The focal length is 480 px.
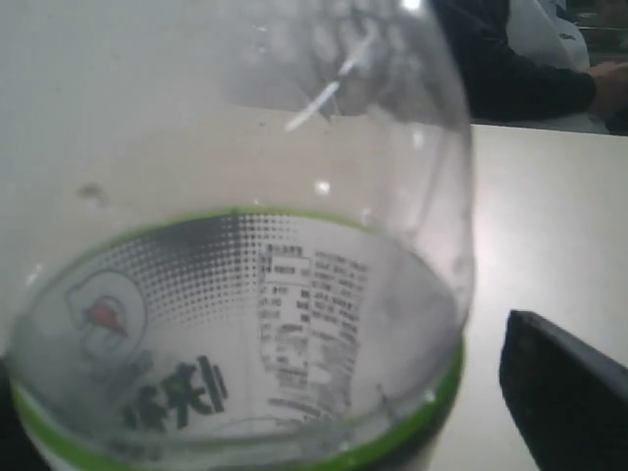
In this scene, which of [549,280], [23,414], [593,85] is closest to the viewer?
[23,414]

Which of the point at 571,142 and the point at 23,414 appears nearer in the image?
the point at 23,414

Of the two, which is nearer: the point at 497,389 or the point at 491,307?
the point at 497,389

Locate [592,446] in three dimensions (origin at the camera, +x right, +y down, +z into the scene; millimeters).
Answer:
(49, 41, 86)

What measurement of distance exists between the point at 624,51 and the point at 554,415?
1513mm

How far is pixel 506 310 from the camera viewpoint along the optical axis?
0.977ft

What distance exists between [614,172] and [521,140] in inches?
4.94

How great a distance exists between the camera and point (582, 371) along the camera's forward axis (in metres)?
0.09

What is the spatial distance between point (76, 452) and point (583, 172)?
1.761 ft

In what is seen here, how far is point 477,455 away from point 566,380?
0.446 ft

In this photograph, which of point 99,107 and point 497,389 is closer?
point 497,389

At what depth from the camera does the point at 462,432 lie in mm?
218

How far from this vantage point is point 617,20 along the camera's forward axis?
1289 mm

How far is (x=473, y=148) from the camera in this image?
0.59 metres

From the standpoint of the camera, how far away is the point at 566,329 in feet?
0.92

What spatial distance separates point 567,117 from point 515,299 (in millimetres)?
710

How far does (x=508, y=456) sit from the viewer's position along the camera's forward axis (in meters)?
0.21

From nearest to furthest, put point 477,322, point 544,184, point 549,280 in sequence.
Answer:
1. point 477,322
2. point 549,280
3. point 544,184

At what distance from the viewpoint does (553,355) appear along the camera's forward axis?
3.84 inches

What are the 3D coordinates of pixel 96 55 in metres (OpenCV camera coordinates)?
(-0.230, -0.169, 0.520)

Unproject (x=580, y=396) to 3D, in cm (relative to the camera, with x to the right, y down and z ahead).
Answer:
(4.9, 3.4, 8.9)

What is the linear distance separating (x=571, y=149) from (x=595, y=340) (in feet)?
1.22

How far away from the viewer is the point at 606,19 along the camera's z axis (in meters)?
1.28
